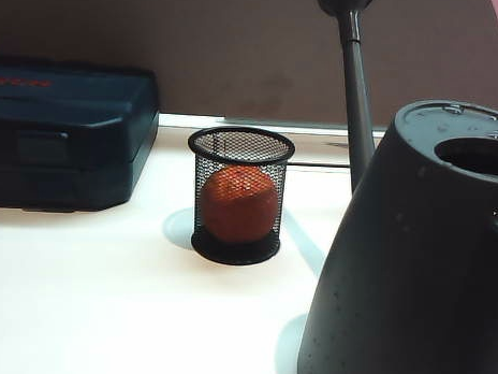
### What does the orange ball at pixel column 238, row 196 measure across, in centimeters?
7 centimeters

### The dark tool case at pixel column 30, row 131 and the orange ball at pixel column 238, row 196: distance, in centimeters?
20 centimeters

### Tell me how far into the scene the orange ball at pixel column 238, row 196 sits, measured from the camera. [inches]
16 inches

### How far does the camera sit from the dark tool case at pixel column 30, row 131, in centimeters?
44 centimeters

